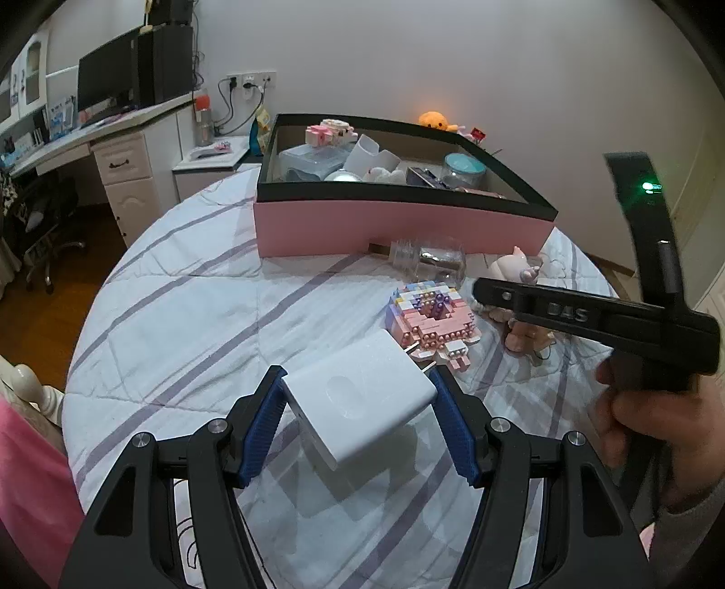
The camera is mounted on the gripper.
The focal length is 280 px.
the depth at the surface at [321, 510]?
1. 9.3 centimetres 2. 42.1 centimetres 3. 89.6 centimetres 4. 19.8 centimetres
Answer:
1
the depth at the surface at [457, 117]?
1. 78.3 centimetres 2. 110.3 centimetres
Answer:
2
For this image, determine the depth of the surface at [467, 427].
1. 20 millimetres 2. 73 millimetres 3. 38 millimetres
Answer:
2
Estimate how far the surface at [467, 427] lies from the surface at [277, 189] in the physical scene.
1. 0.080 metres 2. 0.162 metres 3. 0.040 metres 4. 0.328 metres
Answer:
2
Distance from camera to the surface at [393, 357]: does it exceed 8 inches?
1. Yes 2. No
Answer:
2
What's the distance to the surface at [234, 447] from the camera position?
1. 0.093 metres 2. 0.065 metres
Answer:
2
